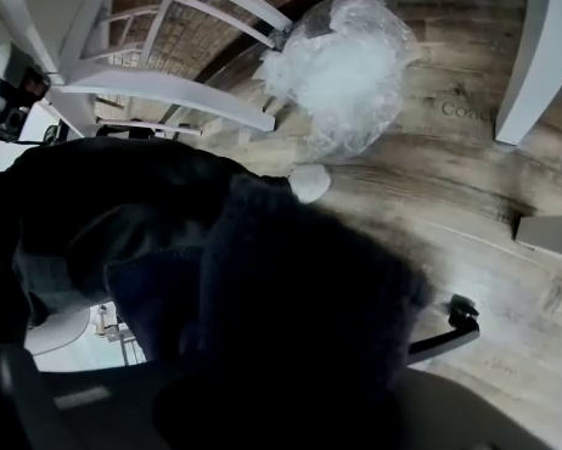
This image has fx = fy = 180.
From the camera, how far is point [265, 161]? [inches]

It's 30.0 in away.

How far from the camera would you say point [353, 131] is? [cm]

48.3 cm.

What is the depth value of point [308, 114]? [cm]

Around 60.3 cm.

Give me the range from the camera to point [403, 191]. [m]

Roughly 0.407 m.

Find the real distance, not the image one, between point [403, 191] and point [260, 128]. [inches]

Looks like 22.1 in.

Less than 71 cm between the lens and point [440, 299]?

Yes

